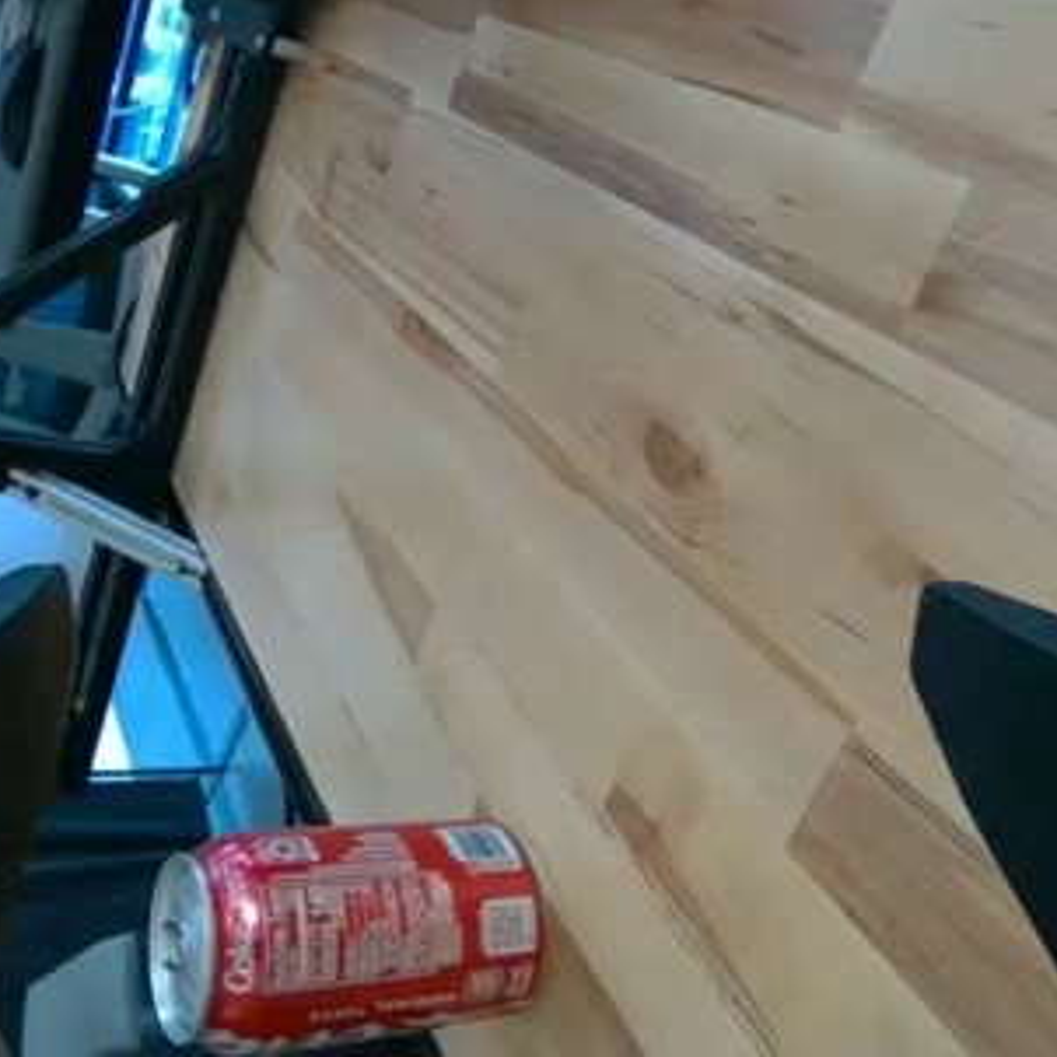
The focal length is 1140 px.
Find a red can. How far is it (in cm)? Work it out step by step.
Location: (341, 936)
Opposite edges: (148, 949), (539, 926)
Size in the image = √((539 − 148)² + (949 − 926)²) = 392 px
True size ≈ 13.0 cm
Depth = focal length × true size ÷ size in the image = 1140 × 13.0 ÷ 392 = 37.8 cm
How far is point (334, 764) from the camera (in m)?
0.54
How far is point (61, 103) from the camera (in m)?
1.03
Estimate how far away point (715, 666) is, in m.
0.34
